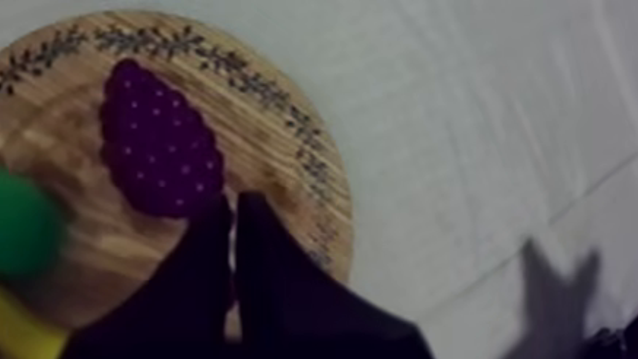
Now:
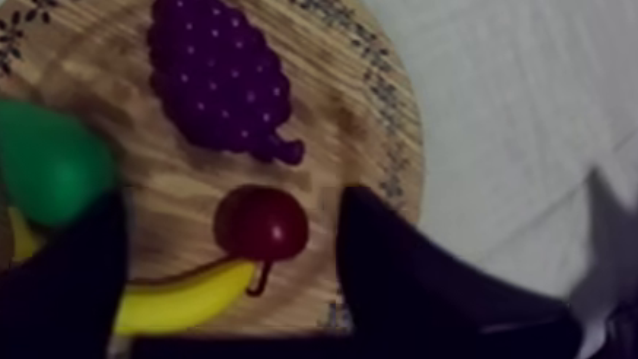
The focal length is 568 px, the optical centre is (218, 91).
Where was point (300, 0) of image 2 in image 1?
[239, 84]
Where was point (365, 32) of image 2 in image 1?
[299, 114]
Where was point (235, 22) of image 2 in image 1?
[176, 103]
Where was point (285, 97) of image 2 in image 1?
[218, 170]
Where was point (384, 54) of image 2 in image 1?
[317, 134]
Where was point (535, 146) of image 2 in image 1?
[466, 220]
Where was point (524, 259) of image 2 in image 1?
[455, 325]
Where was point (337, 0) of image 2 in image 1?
[274, 84]
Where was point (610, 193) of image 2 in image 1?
[546, 263]
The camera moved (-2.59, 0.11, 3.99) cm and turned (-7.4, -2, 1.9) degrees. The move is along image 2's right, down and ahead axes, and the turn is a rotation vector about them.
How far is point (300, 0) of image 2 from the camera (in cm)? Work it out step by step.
Same point in image 1: (239, 84)
Lens distortion: small
With the camera's turn undone = (239, 84) rotated by (7.4, 2, -1.9) degrees = (258, 9)
Disparity in x = 258 − 300 = -42 px
Pixels from centre = 258 − 218 = 40 px
Depth = (focal length × move right − pixels from centre × move ahead) ÷ disparity = (568 × (-2.59) − 40 × 3.99) ÷ (-42) = (-1471.12 − 159.6) ÷ (-42) = -1630.72 ÷ (-42) = 38.8 cm
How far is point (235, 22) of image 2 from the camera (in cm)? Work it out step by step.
Same point in image 1: (176, 103)
Lens distortion: small
With the camera's turn undone = (176, 103) rotated by (7.4, 2, -1.9) degrees = (195, 31)
Disparity in x = 195 − 235 = -40 px
Pixels from centre = 195 − 218 = -23 px
Depth = (focal length × move right − pixels from centre × move ahead) ÷ disparity = (568 × (-2.59) − (-23) × 3.99) ÷ (-40) = (-1471.12 − (-91.77)) ÷ (-40) = -1379.35 ÷ (-40) = 34.5 cm
